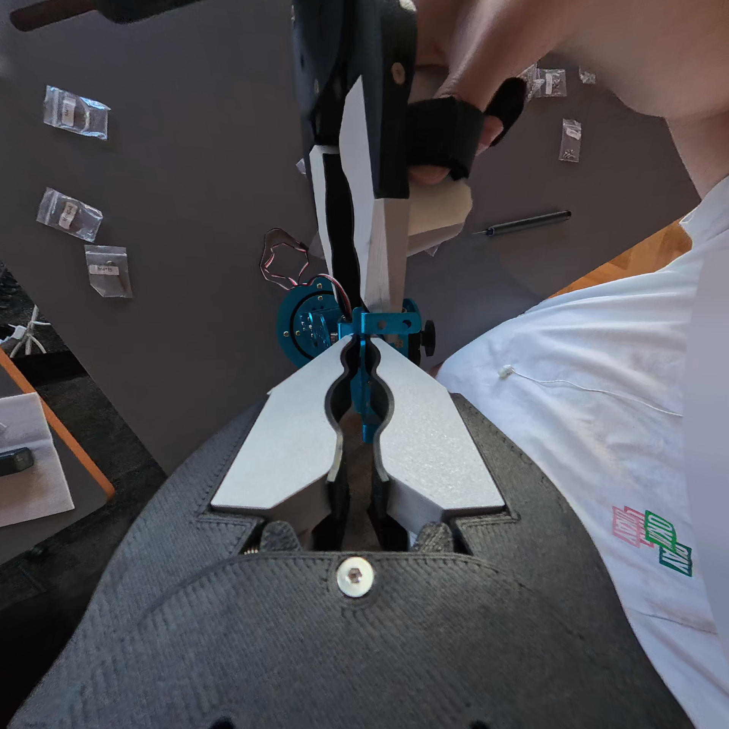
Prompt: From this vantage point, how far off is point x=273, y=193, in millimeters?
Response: 417mm

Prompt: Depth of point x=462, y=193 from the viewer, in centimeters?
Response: 14.3cm

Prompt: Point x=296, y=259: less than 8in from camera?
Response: No

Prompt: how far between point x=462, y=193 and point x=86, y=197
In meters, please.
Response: 0.456m

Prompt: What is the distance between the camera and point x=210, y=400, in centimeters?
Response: 42.8cm

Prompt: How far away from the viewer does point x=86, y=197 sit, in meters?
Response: 0.367m

